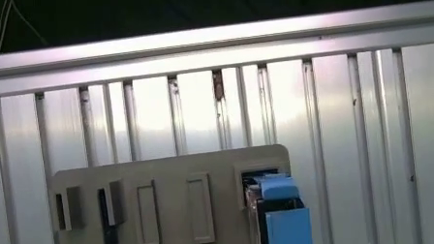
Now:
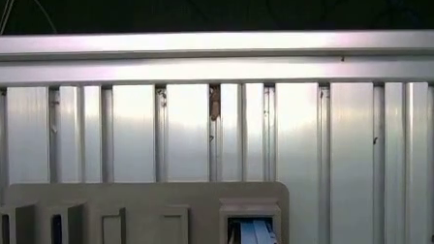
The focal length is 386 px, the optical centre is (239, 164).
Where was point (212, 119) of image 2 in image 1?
[218, 99]
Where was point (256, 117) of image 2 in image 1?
[253, 94]
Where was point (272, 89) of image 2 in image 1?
[264, 69]
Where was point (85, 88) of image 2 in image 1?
[109, 85]
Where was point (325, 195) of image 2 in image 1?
[318, 151]
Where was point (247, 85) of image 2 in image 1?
[243, 68]
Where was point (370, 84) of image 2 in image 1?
[344, 56]
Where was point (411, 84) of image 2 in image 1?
[378, 52]
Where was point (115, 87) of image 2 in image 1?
[134, 82]
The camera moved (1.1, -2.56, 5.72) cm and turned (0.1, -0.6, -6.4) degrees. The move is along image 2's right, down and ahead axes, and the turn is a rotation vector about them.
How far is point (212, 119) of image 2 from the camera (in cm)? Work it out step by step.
Same point in image 1: (218, 99)
Lens distortion: small
Without the rotation = (218, 99) rotated by (-0.1, 0.6, 6.4) degrees = (229, 98)
Disparity in y = 98 - 119 = -21 px
Pixels from centre = 98 - 164 = -66 px
Depth = (focal length · move down - pixels from centre · move ahead) / disparity = (386 · (-2.56) - (-66) · 5.72) / (-21) = (-988.16 - (-377.52)) / (-21) = -610.64 / (-21) = 29.1 cm
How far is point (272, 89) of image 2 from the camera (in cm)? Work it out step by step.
Same point in image 1: (264, 69)
Lens distortion: small
Without the rotation = (264, 69) rotated by (-0.1, 0.6, 6.4) degrees = (278, 73)
Disparity in y = 73 - 89 = -16 px
Pixels from centre = 73 - 164 = -91 px
Depth = (focal length · move down - pixels from centre · move ahead) / disparity = (386 · (-2.56) - (-91) · 5.72) / (-16) = (-988.16 - (-520.52)) / (-16) = -467.64 / (-16) = 29.2 cm
